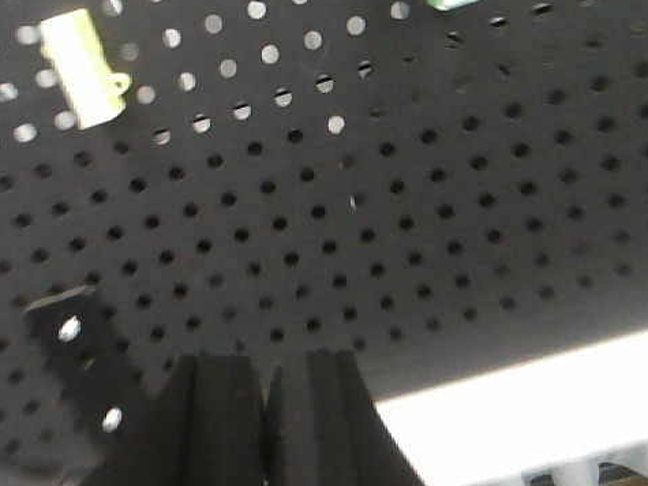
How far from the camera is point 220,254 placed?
0.872ft

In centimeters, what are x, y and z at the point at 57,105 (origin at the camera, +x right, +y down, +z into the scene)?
(-9.7, -5.0, 23.7)

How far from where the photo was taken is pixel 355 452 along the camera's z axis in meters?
0.084

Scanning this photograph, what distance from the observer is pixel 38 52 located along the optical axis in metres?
0.229

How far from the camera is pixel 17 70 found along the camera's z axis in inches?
9.08

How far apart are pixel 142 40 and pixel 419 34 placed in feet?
0.321

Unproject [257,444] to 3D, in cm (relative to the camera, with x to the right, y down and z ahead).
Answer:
(-0.9, 2.6, 8.6)

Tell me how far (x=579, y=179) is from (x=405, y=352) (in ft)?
0.323

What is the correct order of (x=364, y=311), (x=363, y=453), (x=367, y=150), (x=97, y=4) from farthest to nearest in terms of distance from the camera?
(x=364, y=311)
(x=367, y=150)
(x=97, y=4)
(x=363, y=453)

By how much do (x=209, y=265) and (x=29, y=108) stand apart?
0.090m

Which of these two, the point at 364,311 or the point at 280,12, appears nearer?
the point at 280,12

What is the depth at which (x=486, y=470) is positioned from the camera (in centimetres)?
28.8

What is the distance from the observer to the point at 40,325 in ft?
0.877

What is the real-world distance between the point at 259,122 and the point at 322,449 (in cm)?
17.9

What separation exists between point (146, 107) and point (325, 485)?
0.191 metres

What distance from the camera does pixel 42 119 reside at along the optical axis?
0.780ft

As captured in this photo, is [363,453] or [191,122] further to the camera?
[191,122]

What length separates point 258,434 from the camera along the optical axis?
0.088 m

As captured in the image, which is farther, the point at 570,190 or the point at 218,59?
the point at 570,190

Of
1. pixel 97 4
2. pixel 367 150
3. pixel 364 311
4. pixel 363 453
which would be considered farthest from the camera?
pixel 364 311

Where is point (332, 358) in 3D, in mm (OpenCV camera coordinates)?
(1, 18, 103)

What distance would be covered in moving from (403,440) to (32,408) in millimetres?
161

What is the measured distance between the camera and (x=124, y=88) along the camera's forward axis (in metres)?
0.234
